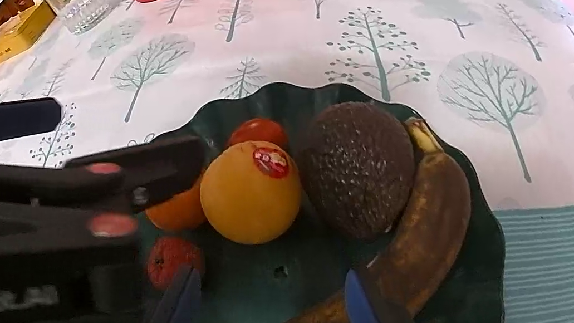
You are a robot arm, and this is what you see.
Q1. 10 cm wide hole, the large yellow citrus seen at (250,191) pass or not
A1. Yes.

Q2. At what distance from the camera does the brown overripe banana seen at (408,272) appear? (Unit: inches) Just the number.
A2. 5.5

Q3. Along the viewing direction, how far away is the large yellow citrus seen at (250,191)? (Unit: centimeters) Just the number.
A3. 16.1

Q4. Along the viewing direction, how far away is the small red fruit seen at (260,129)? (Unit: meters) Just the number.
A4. 0.205

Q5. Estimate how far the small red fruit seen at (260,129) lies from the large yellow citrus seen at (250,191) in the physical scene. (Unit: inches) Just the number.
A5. 2.2

